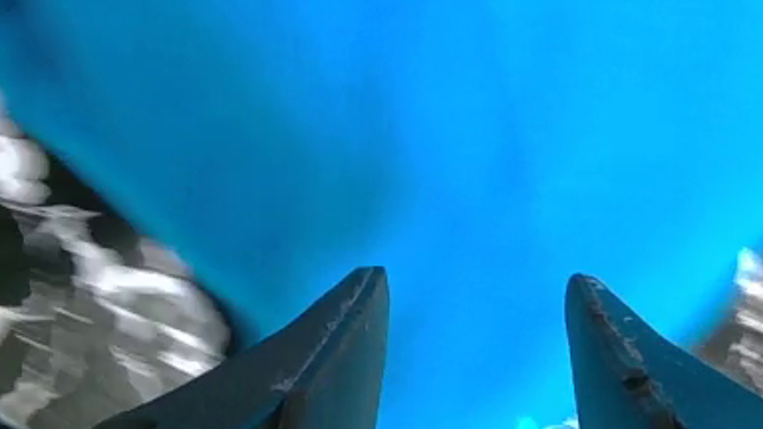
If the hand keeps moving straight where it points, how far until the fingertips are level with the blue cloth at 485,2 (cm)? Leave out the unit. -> 6.1
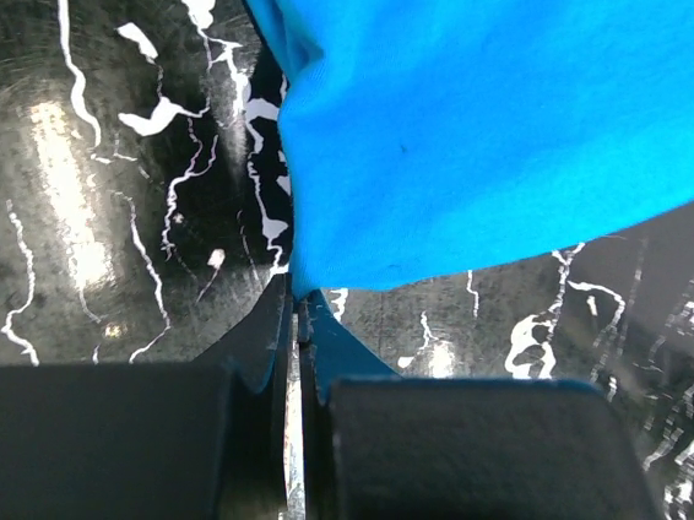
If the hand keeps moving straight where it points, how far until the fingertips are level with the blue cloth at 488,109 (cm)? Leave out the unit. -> 2.8
